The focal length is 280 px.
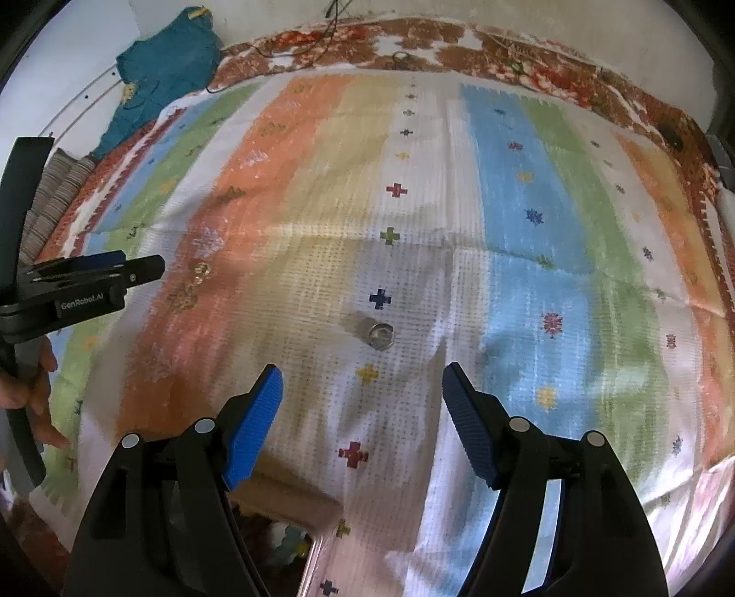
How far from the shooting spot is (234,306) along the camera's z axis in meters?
0.226

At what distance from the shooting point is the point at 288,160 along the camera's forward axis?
0.302 meters

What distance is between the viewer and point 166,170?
33.8cm

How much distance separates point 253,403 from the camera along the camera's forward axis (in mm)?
90

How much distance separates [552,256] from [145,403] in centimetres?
40.1

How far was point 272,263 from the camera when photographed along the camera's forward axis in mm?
240

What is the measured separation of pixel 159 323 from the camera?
0.727 ft

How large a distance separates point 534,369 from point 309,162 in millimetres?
308

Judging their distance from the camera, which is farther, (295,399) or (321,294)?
(321,294)

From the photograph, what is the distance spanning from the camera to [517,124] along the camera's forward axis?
319 mm

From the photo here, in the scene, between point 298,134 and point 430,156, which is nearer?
point 430,156

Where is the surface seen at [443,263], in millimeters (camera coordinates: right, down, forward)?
(62, -30, 223)

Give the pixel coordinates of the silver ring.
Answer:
(380, 334)

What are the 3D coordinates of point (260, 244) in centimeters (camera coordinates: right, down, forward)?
(-10.1, -5.4, 25.1)

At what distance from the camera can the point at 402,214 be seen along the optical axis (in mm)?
247

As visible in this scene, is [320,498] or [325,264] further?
[325,264]

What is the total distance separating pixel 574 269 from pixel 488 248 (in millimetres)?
93

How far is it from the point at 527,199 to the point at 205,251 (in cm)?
34.1
